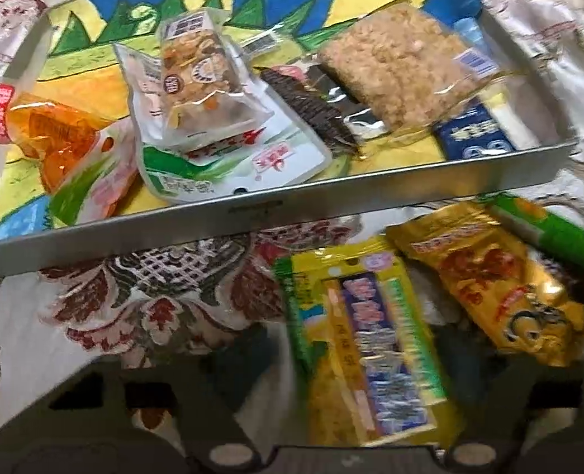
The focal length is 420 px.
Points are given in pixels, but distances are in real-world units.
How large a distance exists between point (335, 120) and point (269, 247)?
0.263 ft

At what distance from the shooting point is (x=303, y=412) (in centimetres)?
14.0

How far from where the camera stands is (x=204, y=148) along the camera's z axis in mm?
208

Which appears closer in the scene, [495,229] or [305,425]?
[305,425]

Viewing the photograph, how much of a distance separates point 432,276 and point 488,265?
25 mm

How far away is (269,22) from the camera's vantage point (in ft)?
0.942

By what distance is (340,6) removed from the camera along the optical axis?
292 millimetres

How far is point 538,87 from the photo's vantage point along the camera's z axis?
7.85 inches

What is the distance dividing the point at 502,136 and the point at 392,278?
11.3 cm

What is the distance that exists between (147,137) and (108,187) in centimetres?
3.0

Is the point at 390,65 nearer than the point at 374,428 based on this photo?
No

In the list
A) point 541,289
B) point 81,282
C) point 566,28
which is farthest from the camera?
point 566,28

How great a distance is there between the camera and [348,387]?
0.138 meters

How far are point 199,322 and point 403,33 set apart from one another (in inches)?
7.95

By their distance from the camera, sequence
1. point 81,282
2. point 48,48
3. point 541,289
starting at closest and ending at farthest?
1. point 541,289
2. point 81,282
3. point 48,48

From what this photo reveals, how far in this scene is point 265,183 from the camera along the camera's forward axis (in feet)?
0.648

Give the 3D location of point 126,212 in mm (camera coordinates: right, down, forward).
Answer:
(-82, -12, 191)

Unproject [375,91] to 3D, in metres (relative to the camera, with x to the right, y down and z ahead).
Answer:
(0.045, -0.080, 0.215)

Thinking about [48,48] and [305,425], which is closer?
[305,425]

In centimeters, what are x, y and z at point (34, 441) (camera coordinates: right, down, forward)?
(-4.8, 3.6, 5.8)

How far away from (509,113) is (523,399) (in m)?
0.201

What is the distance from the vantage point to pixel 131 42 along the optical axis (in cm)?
28.7

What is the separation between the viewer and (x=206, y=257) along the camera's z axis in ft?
0.606
